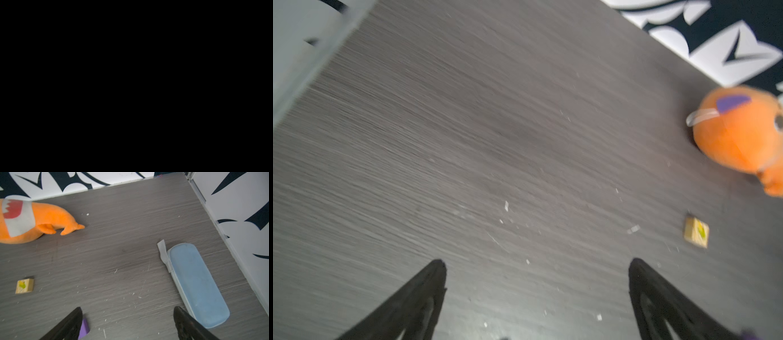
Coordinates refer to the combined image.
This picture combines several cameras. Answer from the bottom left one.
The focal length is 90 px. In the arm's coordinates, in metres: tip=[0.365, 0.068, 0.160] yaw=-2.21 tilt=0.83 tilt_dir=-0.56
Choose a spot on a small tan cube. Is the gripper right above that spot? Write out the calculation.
Small tan cube: at (24, 286)
Spot straight below the gripper: (132, 300)
Error right in the image ≈ -0.277 m
Error up in the image ≈ 0.034 m
Image right, in the arm's axes = (cos(yaw), sin(yaw)) = (cos(-2.21), sin(-2.21)) = (-0.597, -0.803)
Image up, in the arm's axes = (-sin(yaw), cos(yaw)) = (0.803, -0.597)
Move = error right × image right + error up × image up = -0.277 × (-0.597, -0.803) + 0.034 × (0.803, -0.597) = (0.193, 0.202) m
Goal = tip + move = (0.365, 0.068) + (0.193, 0.202) = (0.558, 0.270) m
Distance to move = √(0.193² + 0.202²) = 0.279 m
Lined up (within 0.02 m)? 0.279 ≥ 0.02, so no
